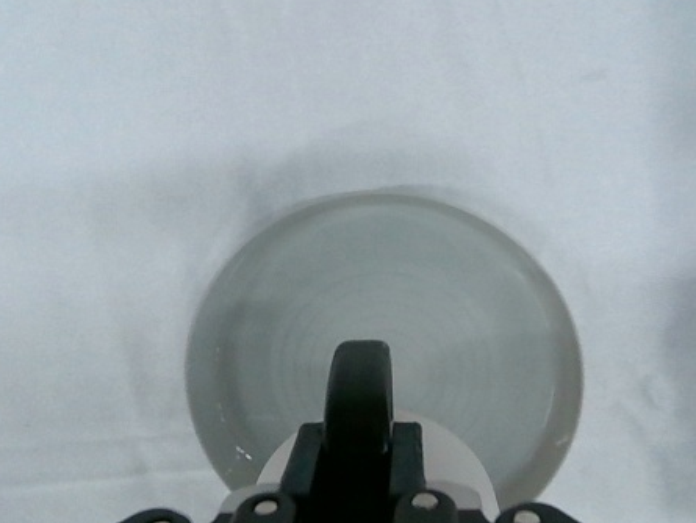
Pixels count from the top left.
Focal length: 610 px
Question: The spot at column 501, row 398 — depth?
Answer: 0.288 meters

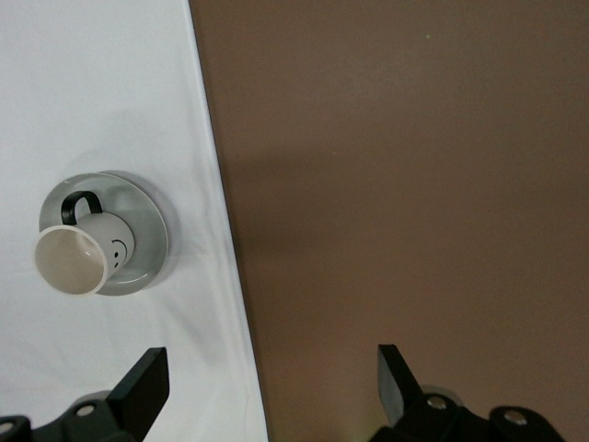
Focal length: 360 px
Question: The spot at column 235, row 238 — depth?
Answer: 0.510 meters

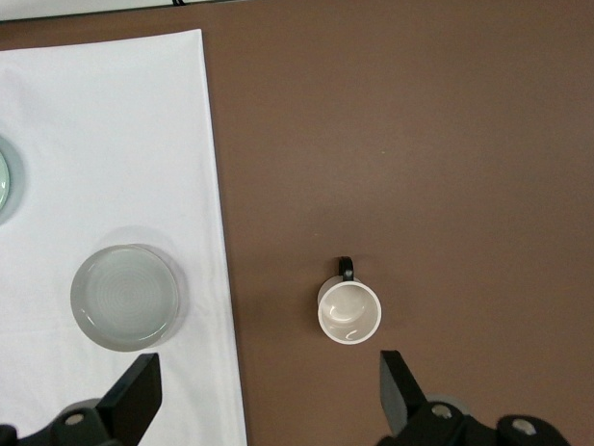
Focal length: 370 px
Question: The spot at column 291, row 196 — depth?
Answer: 0.631 meters

